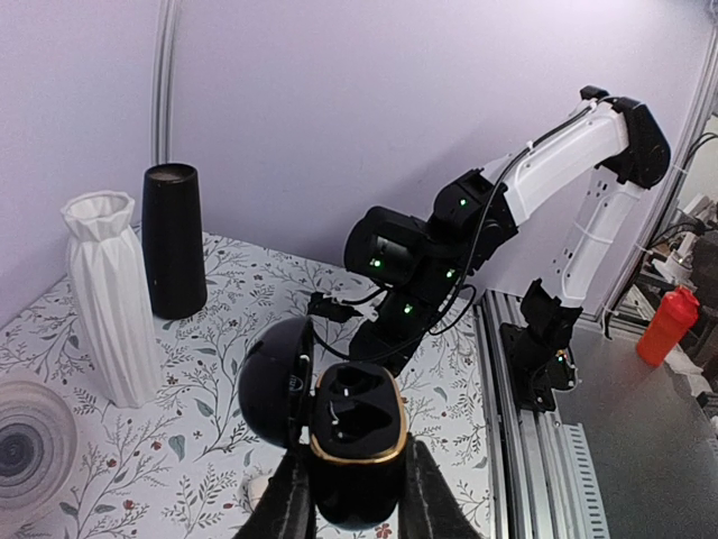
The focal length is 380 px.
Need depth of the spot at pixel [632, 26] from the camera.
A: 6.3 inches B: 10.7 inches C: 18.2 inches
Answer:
C: 18.2 inches
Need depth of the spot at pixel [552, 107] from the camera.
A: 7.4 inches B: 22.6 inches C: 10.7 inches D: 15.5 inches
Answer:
B: 22.6 inches
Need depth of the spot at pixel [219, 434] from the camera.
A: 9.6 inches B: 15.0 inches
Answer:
B: 15.0 inches
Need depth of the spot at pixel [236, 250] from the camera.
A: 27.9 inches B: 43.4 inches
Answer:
A: 27.9 inches
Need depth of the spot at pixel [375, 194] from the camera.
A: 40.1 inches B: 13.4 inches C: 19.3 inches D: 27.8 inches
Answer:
D: 27.8 inches
